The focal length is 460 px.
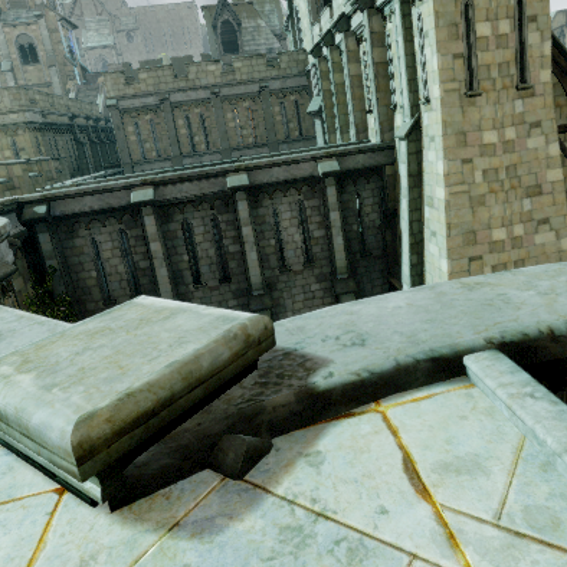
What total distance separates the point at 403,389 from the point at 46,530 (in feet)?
4.55

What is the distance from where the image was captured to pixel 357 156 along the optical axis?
53.8 feet

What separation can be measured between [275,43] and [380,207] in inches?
1410

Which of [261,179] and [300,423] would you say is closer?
[300,423]

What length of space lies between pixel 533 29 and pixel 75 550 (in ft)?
49.2

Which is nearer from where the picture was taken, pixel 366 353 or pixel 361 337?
pixel 366 353

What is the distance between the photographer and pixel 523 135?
12557mm

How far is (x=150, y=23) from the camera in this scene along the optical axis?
7737 cm

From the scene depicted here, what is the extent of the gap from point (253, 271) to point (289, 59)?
18.9 meters

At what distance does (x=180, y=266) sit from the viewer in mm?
17305

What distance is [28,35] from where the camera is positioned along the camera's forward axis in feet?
153

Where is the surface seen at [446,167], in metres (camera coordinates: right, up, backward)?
(4.71, 3.35, -12.60)

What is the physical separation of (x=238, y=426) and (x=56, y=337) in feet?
3.32

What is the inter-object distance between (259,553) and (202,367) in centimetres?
65

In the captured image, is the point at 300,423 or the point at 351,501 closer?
the point at 351,501

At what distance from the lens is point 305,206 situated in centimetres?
1702

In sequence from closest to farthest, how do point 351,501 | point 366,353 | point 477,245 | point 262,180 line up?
point 351,501 < point 366,353 < point 477,245 < point 262,180

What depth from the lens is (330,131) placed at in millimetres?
25913

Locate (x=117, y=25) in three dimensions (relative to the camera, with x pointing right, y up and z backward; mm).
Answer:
(-27395, 42983, -74857)

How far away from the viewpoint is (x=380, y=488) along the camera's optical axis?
5.13ft

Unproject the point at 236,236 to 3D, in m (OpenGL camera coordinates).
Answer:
(-1.68, 1.80, -17.14)

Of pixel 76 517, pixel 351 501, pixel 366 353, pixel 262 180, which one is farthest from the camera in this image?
pixel 262 180

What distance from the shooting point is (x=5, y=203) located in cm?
1465
